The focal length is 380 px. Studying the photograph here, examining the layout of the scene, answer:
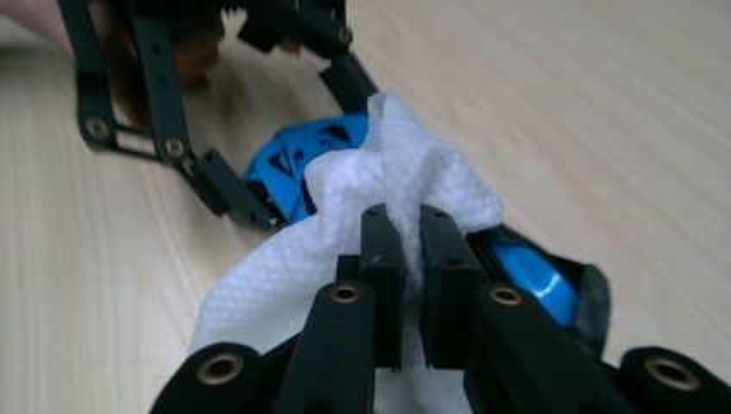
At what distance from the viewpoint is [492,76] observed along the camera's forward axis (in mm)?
231

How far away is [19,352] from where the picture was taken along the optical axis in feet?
0.436

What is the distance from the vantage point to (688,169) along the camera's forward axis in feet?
0.627

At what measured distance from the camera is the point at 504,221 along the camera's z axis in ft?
0.556

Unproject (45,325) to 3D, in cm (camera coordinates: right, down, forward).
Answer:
(-11.9, 4.4, 13.8)

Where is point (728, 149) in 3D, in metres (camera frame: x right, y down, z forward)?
(0.195, -0.031, 0.201)

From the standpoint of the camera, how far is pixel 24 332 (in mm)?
137

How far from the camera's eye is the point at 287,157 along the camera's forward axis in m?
0.162

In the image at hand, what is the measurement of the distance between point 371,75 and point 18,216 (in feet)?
0.623

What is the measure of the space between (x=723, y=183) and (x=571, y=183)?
0.077m

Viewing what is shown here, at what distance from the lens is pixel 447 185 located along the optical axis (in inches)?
4.19

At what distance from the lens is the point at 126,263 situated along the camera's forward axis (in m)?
0.153

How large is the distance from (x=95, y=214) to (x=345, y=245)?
136mm

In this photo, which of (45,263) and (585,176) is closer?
(45,263)

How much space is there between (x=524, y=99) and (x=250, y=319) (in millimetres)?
198

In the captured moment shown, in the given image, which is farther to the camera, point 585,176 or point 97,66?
point 585,176

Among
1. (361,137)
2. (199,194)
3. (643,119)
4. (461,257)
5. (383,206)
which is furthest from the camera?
(643,119)
